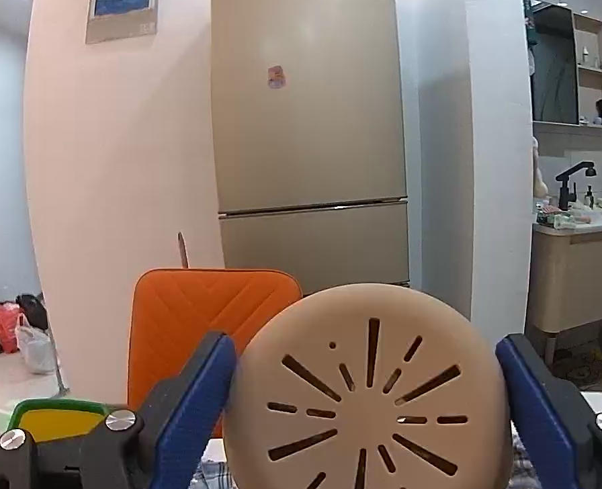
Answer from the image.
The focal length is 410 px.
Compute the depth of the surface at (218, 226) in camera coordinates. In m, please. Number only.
1.583
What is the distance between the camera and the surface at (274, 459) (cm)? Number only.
9.5
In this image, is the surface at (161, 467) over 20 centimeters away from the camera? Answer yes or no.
No.
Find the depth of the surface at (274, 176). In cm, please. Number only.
106.3
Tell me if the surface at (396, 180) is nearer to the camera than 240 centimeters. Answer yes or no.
Yes.
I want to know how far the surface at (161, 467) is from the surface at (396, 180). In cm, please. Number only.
108.6
